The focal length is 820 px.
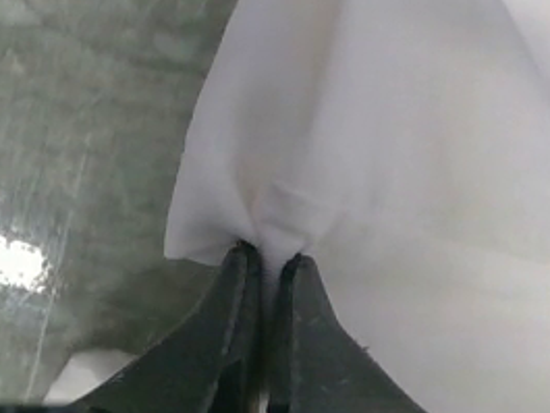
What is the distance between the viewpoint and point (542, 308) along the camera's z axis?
221mm

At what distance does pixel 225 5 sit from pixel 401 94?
48 millimetres

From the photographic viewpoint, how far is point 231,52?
19.4 cm

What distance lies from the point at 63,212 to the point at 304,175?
0.194 feet

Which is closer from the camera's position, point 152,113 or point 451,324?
point 152,113

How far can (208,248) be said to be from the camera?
204 mm

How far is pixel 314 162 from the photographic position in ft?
0.653

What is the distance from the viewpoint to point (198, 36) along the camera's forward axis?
193 millimetres

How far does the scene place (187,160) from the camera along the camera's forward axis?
199 millimetres

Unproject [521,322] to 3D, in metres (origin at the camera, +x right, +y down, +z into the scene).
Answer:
(0.068, 0.032, 0.221)

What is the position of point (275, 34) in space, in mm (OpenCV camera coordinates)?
(0, -41, 194)

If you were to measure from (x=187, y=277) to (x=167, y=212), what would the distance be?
18 millimetres

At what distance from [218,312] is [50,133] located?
9.9 cm

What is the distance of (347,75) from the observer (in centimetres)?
19.7

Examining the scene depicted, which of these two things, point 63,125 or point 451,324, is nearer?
point 63,125

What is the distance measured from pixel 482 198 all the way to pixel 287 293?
0.339 ft

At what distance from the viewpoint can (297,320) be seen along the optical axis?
107 mm

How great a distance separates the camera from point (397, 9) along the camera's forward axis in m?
0.195

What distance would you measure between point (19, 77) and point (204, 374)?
0.401ft

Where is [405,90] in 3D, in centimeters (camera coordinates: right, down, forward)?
(3.2, -2.9, 19.9)
